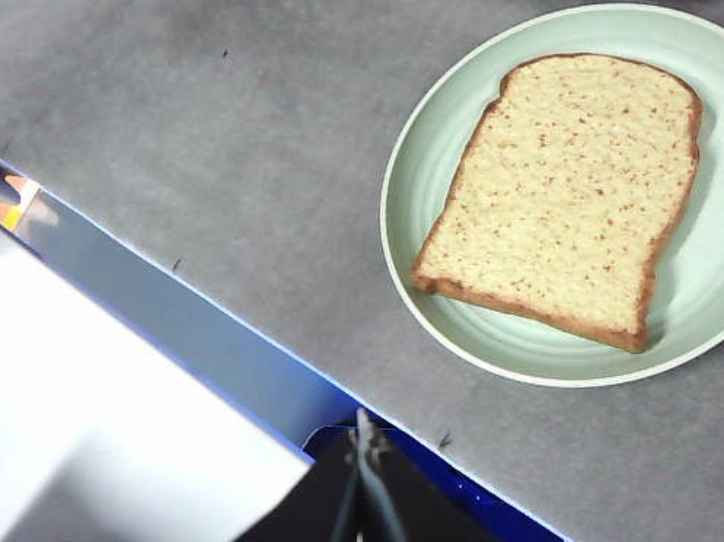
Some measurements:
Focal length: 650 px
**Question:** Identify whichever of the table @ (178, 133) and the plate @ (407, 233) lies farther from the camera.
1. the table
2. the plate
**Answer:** 1. the table

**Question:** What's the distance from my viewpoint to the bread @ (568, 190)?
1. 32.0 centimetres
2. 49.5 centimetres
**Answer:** 1. 32.0 centimetres

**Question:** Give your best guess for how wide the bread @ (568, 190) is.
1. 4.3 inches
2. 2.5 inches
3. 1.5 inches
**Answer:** 1. 4.3 inches

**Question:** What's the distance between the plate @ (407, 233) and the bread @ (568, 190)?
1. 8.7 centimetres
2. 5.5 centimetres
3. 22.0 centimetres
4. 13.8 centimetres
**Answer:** 1. 8.7 centimetres

